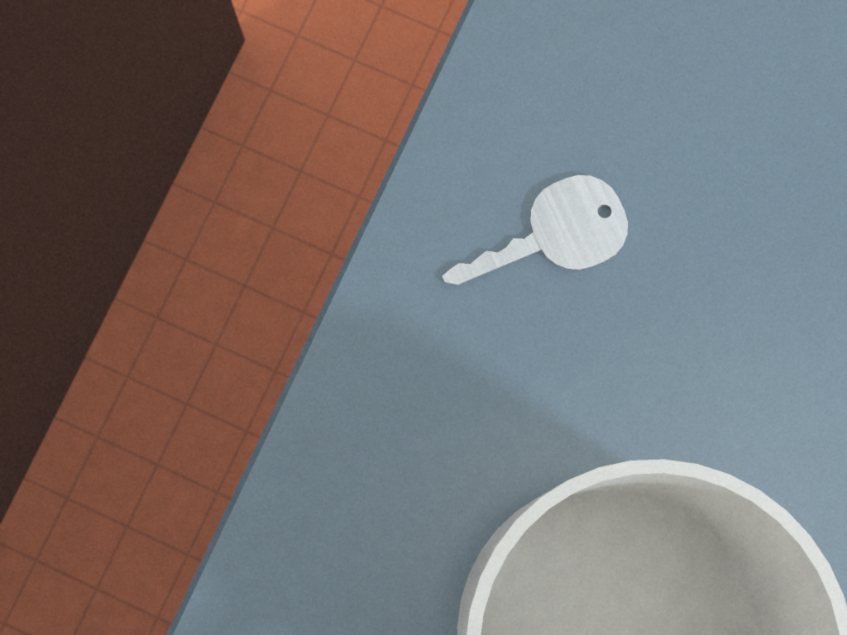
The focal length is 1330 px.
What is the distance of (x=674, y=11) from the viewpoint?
1.278 feet

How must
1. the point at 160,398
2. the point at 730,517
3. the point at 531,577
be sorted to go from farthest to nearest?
the point at 160,398
the point at 531,577
the point at 730,517

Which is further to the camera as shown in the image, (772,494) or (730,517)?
(772,494)

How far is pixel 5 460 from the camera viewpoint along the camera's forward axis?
1022 millimetres

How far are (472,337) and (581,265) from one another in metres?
0.04

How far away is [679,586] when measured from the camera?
356mm

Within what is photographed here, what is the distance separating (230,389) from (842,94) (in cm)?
77.5

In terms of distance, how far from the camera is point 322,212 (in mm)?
1124

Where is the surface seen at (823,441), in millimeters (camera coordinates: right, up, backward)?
(111, -34, -367)

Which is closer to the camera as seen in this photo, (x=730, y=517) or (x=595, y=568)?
(x=730, y=517)

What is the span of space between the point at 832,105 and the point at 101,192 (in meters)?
0.69

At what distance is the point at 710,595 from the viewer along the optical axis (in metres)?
0.35

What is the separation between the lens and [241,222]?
44.18 inches

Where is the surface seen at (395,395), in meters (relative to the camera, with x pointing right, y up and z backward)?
(-0.008, -0.022, -0.369)

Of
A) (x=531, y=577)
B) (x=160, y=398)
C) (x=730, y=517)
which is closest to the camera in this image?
(x=730, y=517)

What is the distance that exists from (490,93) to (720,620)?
161 mm

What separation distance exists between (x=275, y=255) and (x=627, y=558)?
2.591ft

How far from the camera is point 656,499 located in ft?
1.18

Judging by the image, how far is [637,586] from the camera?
0.36 meters

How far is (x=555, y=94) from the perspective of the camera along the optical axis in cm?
38.5

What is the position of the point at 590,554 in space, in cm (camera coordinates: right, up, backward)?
(4.5, -6.4, -35.7)

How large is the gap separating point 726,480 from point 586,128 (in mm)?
132

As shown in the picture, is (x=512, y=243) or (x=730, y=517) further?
(x=512, y=243)
